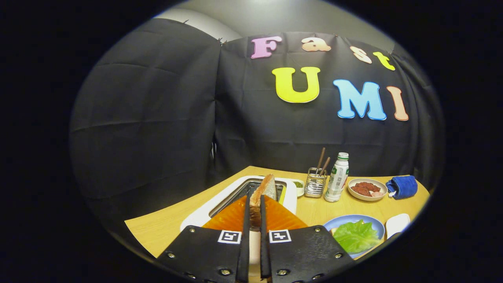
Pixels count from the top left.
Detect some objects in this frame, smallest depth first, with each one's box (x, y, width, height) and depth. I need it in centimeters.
white green bottle: [324, 153, 25, 49]; 32.9 cm
metal wire basket: [304, 167, 23, 31]; 40.6 cm
yellow letter: [272, 67, 48, 36]; 71.5 cm

